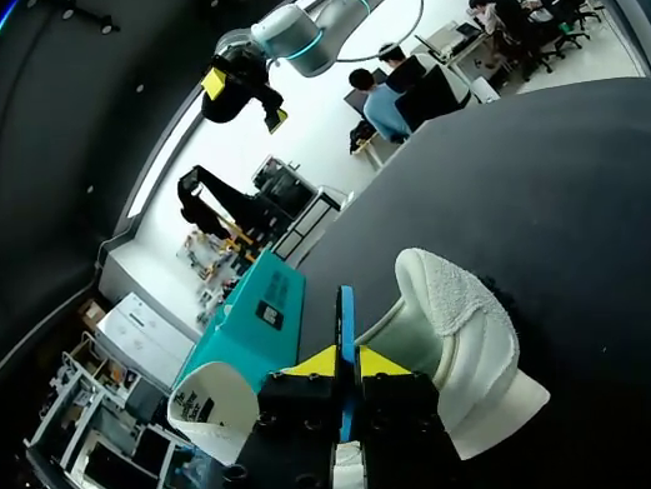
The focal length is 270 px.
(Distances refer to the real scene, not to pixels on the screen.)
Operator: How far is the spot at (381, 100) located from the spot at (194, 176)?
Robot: 1.75 m
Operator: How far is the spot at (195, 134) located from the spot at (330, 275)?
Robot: 3.19 m
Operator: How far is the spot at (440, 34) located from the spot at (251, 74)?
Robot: 3.58 m
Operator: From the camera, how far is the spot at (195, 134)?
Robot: 2.86 m
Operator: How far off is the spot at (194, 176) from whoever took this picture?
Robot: 2.19 m
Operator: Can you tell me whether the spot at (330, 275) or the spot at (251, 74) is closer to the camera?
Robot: the spot at (251, 74)
